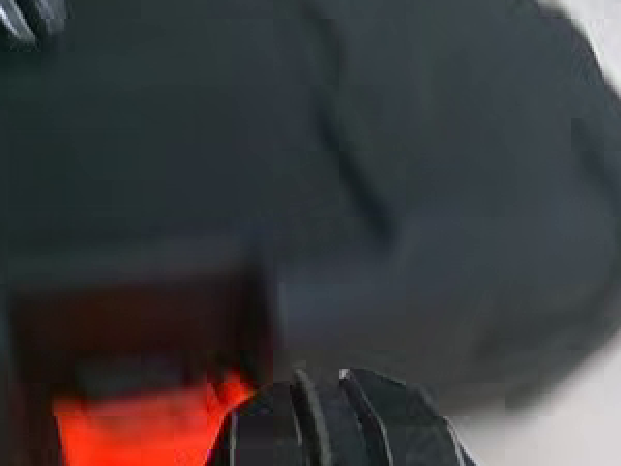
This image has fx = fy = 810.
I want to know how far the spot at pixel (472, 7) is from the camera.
187 mm
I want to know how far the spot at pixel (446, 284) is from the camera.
130 mm
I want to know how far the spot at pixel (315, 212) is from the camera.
128 mm
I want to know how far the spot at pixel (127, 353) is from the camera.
121 mm
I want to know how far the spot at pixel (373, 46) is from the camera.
166 mm
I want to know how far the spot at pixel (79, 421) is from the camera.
119 mm
